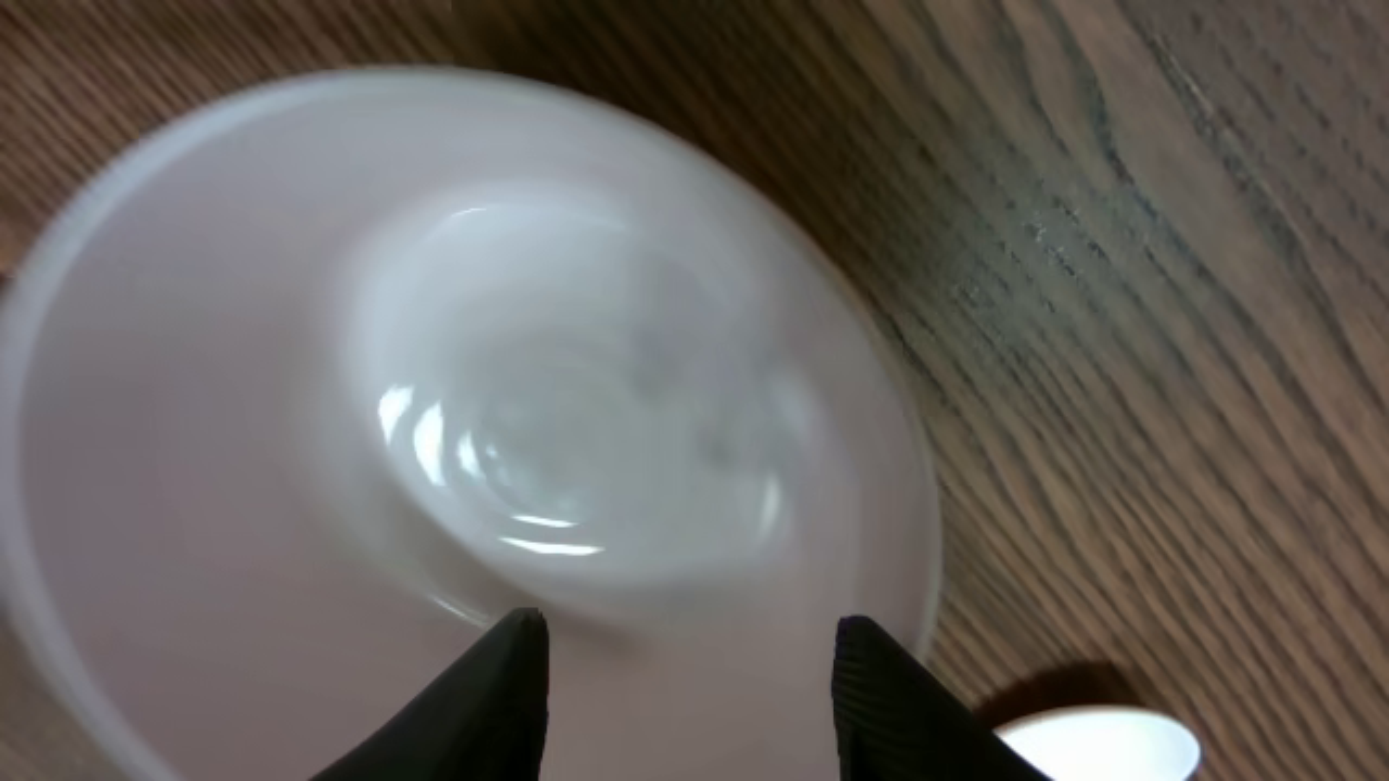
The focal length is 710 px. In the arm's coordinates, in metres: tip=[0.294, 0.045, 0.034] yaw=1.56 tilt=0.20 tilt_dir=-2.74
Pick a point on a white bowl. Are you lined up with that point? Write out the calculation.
White bowl: pixel (450, 372)
Going straight down, the gripper lands at: (710, 511)
Error right in the image ≈ -0.048 m
Error up in the image ≈ 0.026 m
Image right, in the arm's axes = (cos(yaw), sin(yaw)) = (cos(1.56), sin(1.56)) = (0.011, 1.000)
Image up, in the arm's axes = (-sin(yaw), cos(yaw)) = (-1.000, 0.011)
Move = error right × image right + error up × image up = -0.048 × (0.011, 1.000) + 0.026 × (-1.000, 0.011) = (-0.027, -0.048) m
Target = tip + move = (0.294, 0.045) + (-0.027, -0.048) = (0.267, -0.003) m
Distance to move = √((-0.027)² + (-0.048)²) = 0.055 m
Lined up (within 0.02 m)? 0.055 ≥ 0.02, so no
